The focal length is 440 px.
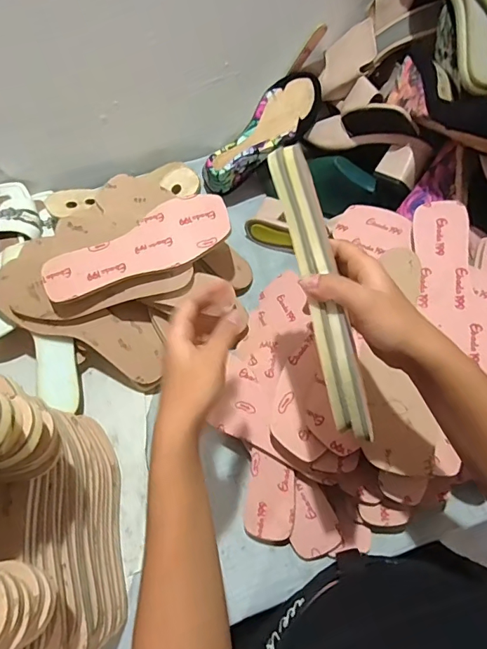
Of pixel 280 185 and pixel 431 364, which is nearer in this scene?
pixel 431 364

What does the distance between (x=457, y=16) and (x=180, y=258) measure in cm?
43.1

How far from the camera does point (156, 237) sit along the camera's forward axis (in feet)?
1.842

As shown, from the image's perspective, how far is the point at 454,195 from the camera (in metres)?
0.560

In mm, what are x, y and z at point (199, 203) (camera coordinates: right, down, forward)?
(-57, -158, 580)

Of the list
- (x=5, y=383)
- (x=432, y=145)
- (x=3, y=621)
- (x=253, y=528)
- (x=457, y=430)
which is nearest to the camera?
(x=3, y=621)

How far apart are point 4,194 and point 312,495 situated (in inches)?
24.86

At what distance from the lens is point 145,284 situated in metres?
0.562

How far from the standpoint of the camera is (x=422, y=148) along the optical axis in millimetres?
584

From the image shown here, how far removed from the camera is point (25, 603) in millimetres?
289

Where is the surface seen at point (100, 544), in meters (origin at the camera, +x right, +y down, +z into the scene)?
(-0.151, 0.233, 0.469)

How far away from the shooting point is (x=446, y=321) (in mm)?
484

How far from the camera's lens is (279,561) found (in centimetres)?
51.2

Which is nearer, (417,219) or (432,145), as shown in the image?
(417,219)

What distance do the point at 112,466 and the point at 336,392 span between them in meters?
0.334

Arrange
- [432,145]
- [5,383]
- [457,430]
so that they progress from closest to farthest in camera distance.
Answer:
[457,430] < [5,383] < [432,145]

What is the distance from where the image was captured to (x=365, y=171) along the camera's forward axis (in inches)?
25.31

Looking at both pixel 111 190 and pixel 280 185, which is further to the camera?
pixel 111 190

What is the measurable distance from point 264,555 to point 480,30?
2.125 feet

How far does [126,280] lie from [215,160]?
0.251 metres

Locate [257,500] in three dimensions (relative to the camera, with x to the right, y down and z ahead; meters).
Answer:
(0.017, 0.206, 0.519)

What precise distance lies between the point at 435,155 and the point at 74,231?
0.483 metres

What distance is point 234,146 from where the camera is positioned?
67.4 cm
